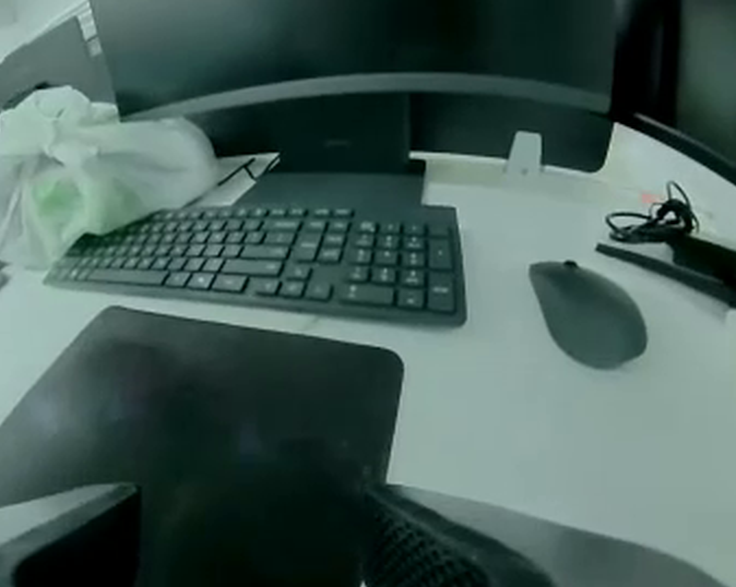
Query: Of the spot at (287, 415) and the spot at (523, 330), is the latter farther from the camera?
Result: Yep.
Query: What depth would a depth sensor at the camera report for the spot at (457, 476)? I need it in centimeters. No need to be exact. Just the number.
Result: 15
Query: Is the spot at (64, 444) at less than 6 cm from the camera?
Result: Nope.
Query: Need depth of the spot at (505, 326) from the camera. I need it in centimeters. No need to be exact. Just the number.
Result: 23
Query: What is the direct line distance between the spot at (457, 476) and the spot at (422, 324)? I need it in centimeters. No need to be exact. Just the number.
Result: 10
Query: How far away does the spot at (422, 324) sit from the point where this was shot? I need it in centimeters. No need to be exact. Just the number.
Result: 23
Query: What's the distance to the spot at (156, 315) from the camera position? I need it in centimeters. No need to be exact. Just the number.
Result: 22
